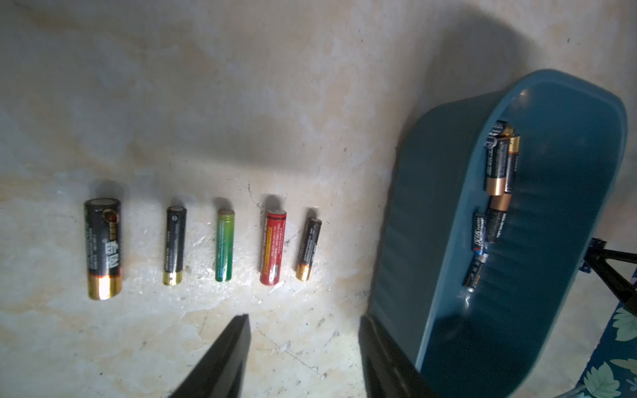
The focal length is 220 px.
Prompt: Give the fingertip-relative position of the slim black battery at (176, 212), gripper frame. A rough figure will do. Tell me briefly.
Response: 7 centimetres left, 3 centimetres up and 4 centimetres forward.

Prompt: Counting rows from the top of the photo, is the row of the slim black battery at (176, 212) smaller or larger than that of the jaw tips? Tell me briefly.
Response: The row number is smaller for the slim black battery at (176, 212).

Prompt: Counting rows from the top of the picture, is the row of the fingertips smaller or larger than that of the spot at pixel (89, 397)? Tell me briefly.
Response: The row number is smaller for the fingertips.

